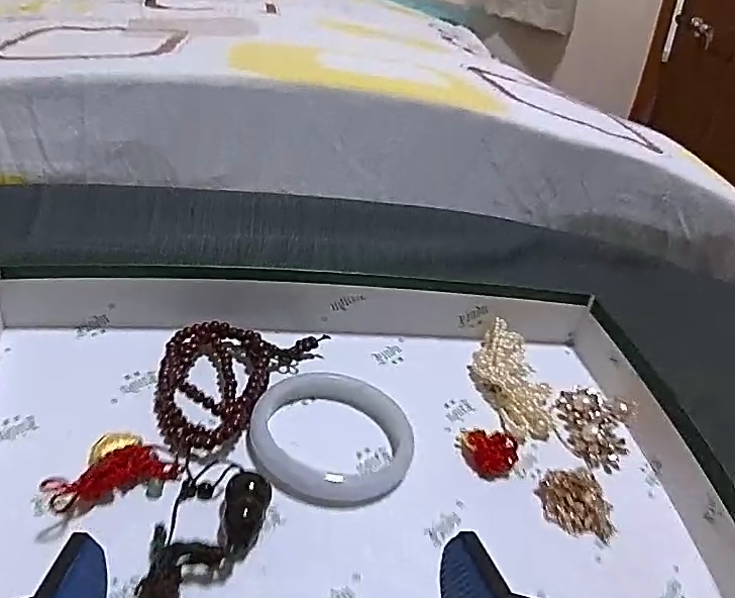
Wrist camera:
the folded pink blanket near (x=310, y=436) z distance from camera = not found
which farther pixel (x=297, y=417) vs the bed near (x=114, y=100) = the bed near (x=114, y=100)
